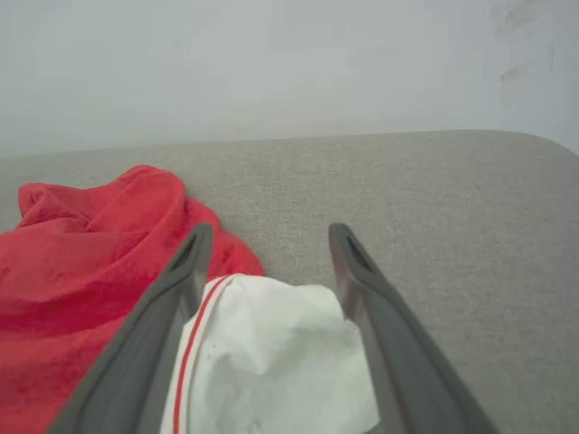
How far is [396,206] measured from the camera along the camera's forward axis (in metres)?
0.28

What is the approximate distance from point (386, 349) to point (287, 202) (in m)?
0.23

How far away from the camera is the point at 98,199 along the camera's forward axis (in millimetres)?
254

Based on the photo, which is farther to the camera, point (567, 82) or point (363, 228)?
point (567, 82)

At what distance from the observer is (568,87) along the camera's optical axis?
1.627 feet

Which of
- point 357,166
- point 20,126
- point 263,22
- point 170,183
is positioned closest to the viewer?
point 170,183

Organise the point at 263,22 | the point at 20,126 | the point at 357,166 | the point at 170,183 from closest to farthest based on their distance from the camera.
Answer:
the point at 170,183
the point at 357,166
the point at 263,22
the point at 20,126

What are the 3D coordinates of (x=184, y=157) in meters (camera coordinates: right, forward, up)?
(-0.137, 0.375, 0.078)

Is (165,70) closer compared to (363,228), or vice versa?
(363,228)

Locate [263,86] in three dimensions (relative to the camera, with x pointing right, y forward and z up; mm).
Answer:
(-47, 512, 231)

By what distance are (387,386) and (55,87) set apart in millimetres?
709

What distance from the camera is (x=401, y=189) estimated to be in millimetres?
299

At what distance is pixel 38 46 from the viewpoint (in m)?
0.47

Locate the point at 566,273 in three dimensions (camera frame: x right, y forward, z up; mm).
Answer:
(203, 223, -41)

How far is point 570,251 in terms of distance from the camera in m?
0.24

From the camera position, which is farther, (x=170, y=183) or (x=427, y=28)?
(x=427, y=28)

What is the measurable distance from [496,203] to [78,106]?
2.258 feet

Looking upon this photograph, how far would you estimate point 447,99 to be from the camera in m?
0.52

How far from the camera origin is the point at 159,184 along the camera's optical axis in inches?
10.18

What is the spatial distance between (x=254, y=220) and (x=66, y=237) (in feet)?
0.48

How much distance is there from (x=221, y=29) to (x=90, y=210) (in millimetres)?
368

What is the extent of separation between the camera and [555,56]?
46.8 cm

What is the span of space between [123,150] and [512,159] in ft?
1.64
